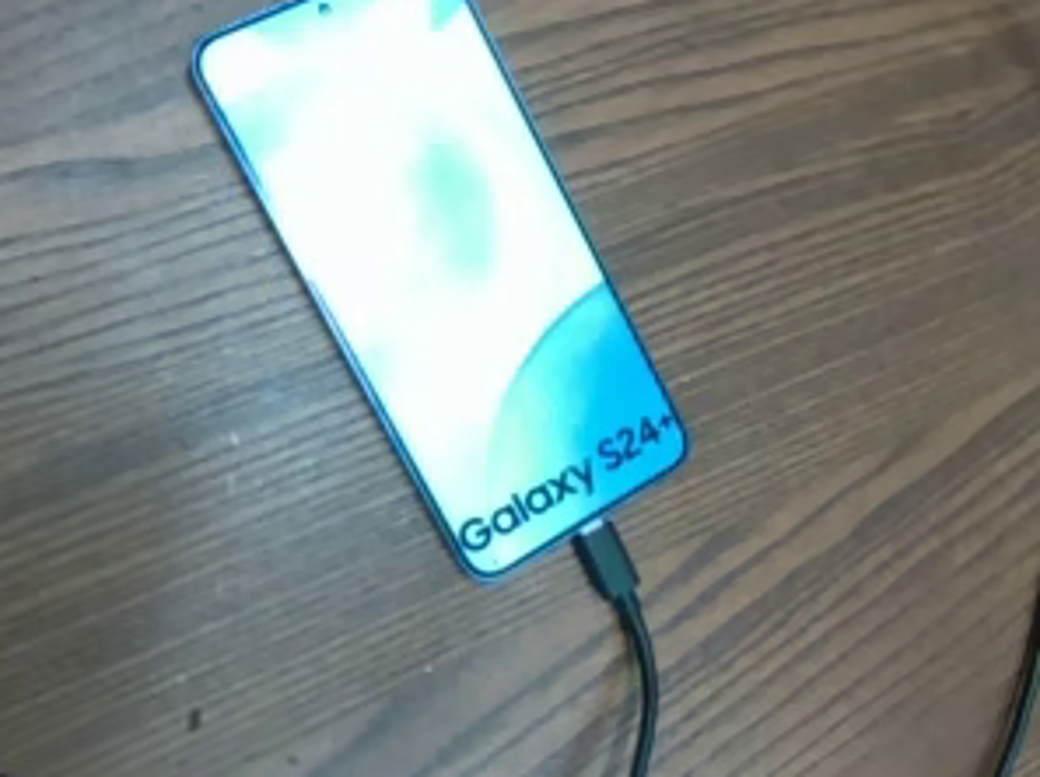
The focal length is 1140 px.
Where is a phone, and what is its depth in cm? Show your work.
Position in the image: (355, 85)
Endpoints: (328, 319), (566, 200)
Span in the image = sqrt((566 - 328)^2 + (319 - 200)^2) = 266 px
Real span: about 7.2 cm
Distance from the camera = focal length * real span / span in the image = 1140 * 7.2 / 266 = 30.9 cm
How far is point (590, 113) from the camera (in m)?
0.33
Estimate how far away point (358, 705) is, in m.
0.30
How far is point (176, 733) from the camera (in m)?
0.29
